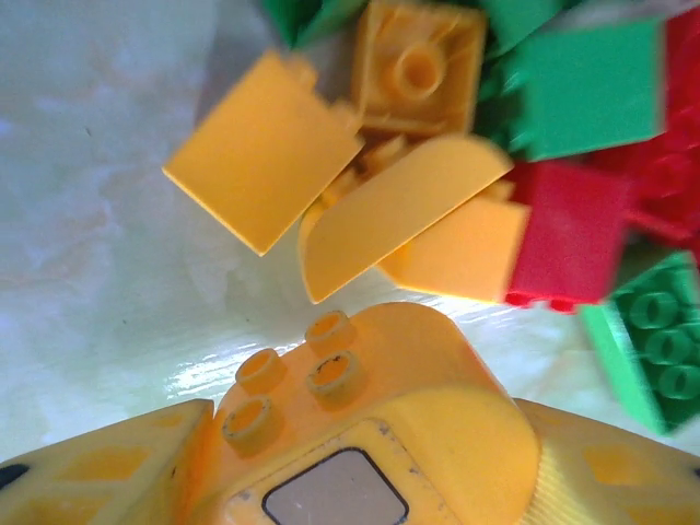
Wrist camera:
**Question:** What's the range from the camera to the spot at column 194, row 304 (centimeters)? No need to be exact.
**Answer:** 14 centimeters

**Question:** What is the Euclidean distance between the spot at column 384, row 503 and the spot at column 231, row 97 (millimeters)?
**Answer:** 89 millimeters

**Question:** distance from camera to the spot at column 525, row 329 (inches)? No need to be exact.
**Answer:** 6 inches

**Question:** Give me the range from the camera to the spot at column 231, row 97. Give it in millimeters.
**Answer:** 99 millimeters

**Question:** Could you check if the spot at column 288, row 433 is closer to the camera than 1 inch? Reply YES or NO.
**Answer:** NO

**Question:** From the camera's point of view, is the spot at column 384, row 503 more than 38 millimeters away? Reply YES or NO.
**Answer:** YES

